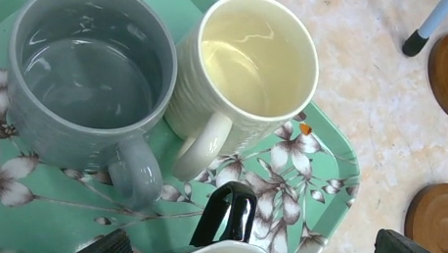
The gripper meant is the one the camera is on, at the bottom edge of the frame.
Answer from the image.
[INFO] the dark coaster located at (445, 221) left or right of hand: right
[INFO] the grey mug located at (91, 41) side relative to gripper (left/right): left
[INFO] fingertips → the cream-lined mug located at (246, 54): 24.5 centimetres
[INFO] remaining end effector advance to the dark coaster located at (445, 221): 18.0 centimetres
